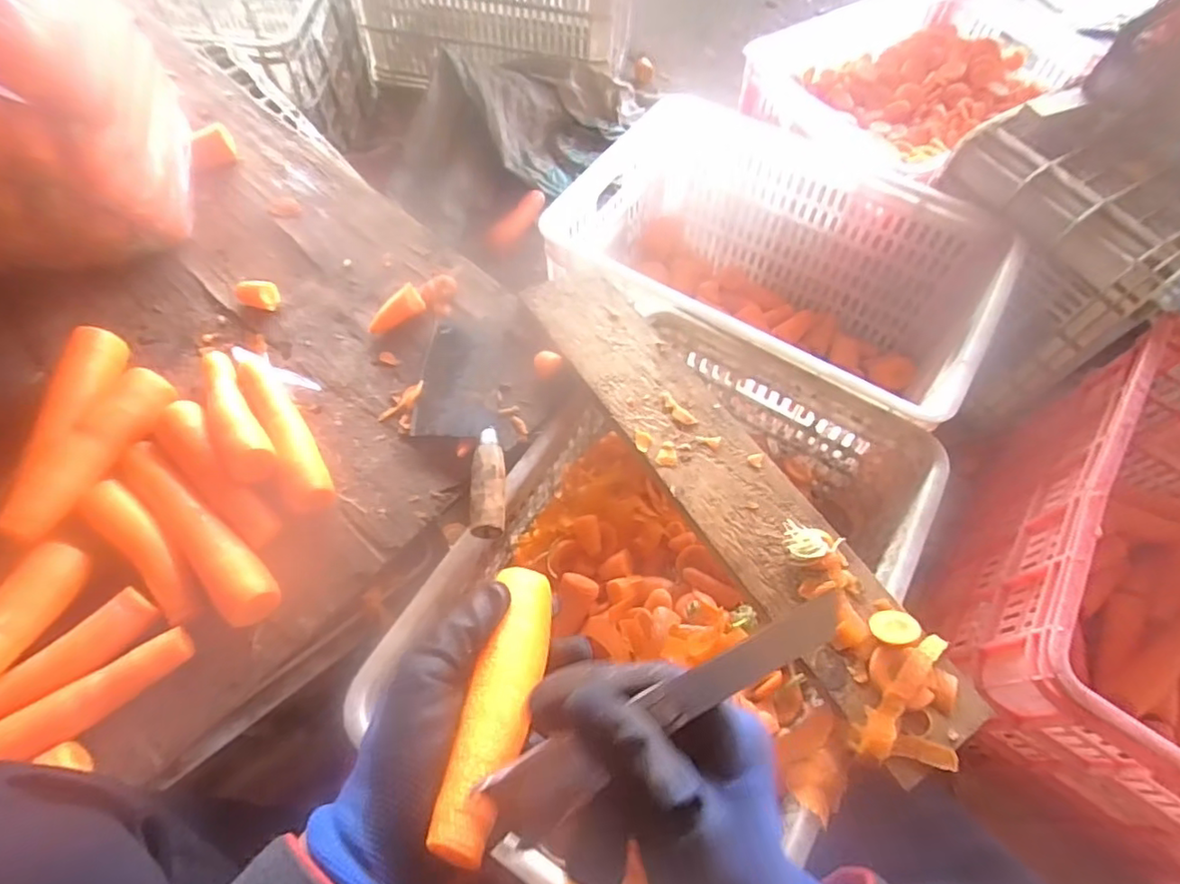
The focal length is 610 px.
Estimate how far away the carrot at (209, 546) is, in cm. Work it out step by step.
Opposite edges: (135, 444), (263, 619)
True size ≈ 18.0 cm
Size in pixels = sqrt((263 - 135)^2 + (619 - 444)^2) = 217 px
Depth = focal length * true size / size in pixels = 610 * 18.0 / 217 = 50.6 cm
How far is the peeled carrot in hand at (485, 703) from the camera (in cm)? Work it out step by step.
Opposite edges: (534, 570), (453, 865)
True size ≈ 15.3 cm
Size in pixels = sqrt((534 - 453)^2 + (865 - 570)^2) = 306 px
Depth = focal length * true size / size in pixels = 610 * 15.3 / 306 = 30.5 cm
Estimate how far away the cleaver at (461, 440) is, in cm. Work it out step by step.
Opposite edges: (454, 317), (493, 537)
True size ≈ 21.5 cm
Size in pixels = sqrt((493 - 454)^2 + (537 - 317)^2) = 223 px
Depth = focal length * true size / size in pixels = 610 * 21.5 / 223 = 58.8 cm
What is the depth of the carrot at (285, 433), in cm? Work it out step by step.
Opposite edges: (247, 353), (315, 511)
True size ≈ 15.8 cm
Size in pixels = sqrt((315 - 247)^2 + (511 - 353)^2) = 172 px
Depth = focal length * true size / size in pixels = 610 * 15.8 / 172 = 56.0 cm
